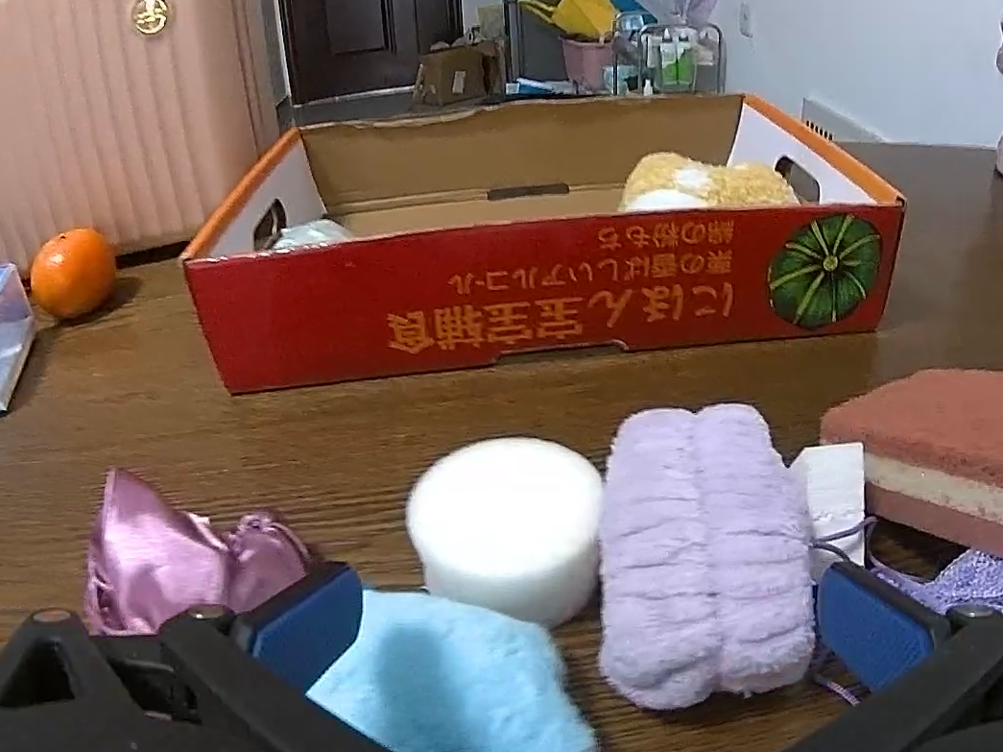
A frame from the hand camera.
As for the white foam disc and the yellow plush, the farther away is the yellow plush.
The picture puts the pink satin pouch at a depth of 162 mm.
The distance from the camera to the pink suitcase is 357 mm.
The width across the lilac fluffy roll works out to 54 mm.
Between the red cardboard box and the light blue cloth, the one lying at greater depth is the red cardboard box.
